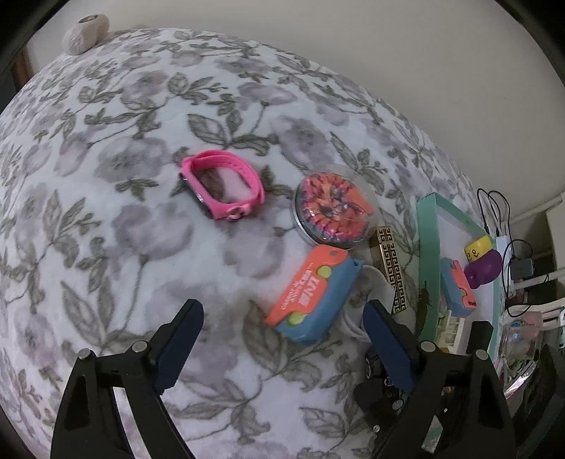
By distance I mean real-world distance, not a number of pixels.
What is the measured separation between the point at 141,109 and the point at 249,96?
0.392 feet

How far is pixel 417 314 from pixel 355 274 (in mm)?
116

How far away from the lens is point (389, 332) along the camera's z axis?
7.9cm

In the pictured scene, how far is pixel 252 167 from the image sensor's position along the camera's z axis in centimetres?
15.8

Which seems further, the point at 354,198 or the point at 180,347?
the point at 354,198

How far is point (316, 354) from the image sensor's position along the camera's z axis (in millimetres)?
148

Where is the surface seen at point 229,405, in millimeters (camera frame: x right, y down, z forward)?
(-38, 116, 120)

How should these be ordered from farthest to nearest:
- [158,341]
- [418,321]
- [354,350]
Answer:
1. [418,321]
2. [354,350]
3. [158,341]

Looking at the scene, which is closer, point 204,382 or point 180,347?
point 180,347

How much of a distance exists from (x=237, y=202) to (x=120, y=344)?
0.444ft

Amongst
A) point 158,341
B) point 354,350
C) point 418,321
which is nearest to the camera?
point 158,341

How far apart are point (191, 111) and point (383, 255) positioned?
226 mm

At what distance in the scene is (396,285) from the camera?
169mm

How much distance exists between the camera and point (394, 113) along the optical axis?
27.8cm

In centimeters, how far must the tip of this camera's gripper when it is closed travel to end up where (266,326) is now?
2.9

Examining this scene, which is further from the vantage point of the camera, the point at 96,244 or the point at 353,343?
the point at 353,343

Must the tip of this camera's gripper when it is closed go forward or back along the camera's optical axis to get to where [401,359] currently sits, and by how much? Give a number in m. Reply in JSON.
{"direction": "back", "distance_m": 0.063}

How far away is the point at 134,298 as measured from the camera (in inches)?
4.81

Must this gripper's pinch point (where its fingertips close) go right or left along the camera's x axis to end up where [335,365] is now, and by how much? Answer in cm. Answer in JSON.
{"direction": "right", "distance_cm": 4.3}

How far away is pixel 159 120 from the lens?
161mm

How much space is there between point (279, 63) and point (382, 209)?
9.86 inches

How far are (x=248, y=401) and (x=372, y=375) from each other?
9.8 cm

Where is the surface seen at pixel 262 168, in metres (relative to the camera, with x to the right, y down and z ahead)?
(-0.016, -0.063, 0.176)

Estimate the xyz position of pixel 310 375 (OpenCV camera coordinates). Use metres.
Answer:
(0.022, 0.101, 0.142)

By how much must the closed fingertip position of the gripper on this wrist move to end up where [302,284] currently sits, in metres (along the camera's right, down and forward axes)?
(0.014, -0.008, 0.010)

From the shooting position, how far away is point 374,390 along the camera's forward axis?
11.4 centimetres

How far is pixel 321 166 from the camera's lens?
19.4 cm
